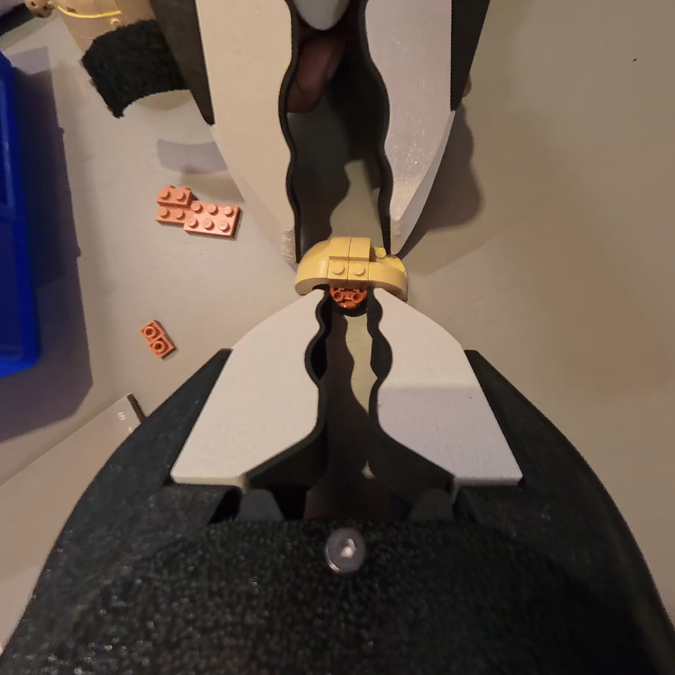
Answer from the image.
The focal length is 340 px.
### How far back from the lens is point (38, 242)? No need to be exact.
About 17 centimeters from the camera.

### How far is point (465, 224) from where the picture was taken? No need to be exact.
Approximately 15 centimeters.

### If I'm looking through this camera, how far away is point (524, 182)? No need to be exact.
I'd say 15 centimeters.

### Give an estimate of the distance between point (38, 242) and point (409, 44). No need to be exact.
I'd say 19 centimeters.

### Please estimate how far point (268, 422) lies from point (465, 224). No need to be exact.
About 13 centimeters apart.

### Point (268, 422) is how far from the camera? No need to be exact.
Roughly 7 centimeters from the viewpoint.

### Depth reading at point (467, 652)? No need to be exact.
It's roughly 4 centimeters from the lens.

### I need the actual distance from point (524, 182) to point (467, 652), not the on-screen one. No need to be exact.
They're about 17 centimeters apart.

